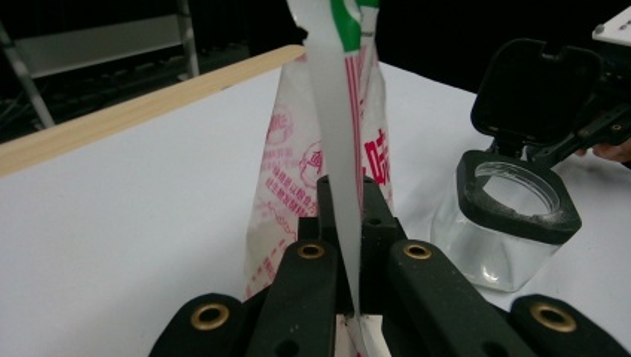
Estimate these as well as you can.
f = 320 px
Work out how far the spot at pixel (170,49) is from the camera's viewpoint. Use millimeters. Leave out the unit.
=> 2148
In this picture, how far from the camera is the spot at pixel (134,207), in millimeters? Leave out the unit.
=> 291
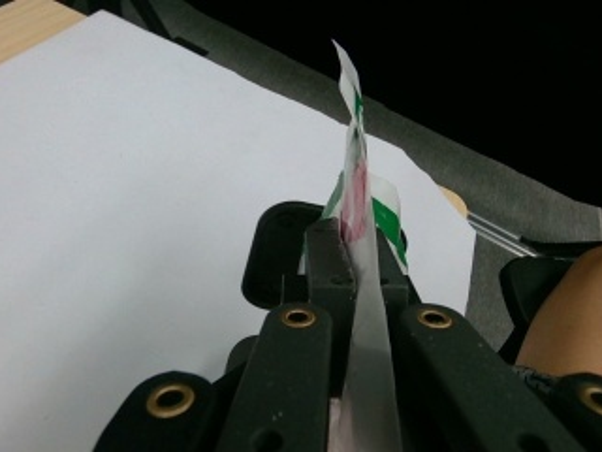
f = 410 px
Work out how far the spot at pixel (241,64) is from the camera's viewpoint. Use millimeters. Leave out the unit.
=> 1563
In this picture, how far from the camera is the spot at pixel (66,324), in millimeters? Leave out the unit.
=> 281
